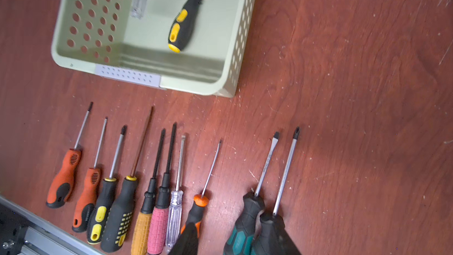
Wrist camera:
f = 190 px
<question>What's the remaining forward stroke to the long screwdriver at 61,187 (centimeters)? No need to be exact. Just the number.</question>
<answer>15</answer>
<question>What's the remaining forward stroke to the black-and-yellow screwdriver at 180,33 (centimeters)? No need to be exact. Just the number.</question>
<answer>21</answer>
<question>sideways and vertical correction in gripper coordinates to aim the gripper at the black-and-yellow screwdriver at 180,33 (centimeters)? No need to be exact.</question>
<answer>8 to the left, 8 up</answer>
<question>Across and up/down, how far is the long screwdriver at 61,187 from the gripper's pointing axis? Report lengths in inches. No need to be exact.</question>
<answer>10 to the left, 4 down</answer>
